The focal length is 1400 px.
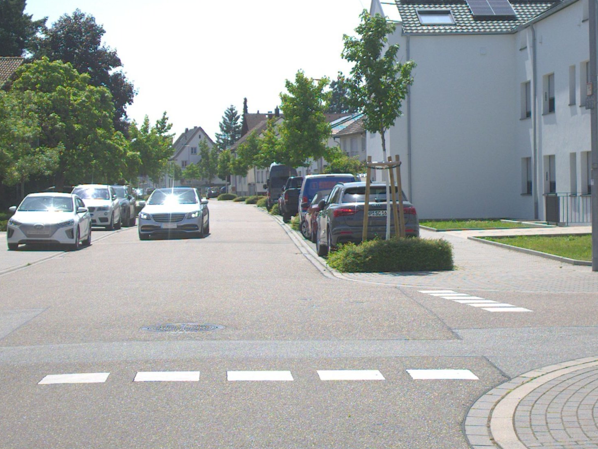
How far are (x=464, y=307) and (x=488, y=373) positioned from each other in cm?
520

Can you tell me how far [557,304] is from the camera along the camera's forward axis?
16838 millimetres

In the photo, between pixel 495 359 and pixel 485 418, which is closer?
pixel 485 418

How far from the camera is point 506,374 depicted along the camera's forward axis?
11.1 metres

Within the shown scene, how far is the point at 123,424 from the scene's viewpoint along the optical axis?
8.73m

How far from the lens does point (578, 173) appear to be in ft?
155

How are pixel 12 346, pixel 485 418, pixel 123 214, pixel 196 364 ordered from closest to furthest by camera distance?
pixel 485 418 → pixel 196 364 → pixel 12 346 → pixel 123 214

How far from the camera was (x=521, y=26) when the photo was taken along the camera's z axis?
54965 mm

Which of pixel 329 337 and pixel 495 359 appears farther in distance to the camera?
pixel 329 337

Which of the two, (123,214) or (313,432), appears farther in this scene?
(123,214)

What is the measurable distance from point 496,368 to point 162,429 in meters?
3.67

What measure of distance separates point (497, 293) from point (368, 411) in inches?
375

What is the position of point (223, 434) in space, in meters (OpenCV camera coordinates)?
(-0.46, 1.26, 8.51)

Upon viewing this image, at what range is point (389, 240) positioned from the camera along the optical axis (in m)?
24.5

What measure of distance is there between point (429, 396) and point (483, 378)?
1.01 m

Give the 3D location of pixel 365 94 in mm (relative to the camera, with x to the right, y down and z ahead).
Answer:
(1201, -2342, 25371)

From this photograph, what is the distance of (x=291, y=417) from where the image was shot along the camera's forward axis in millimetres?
9027

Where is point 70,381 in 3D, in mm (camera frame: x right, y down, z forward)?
(-1719, 1170, 10591)

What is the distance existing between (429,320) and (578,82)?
33.6 metres

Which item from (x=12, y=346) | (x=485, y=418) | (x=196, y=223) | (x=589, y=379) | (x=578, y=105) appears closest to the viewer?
(x=485, y=418)

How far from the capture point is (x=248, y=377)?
10697mm

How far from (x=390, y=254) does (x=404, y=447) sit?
16.0m

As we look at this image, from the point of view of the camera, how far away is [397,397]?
9.78 meters
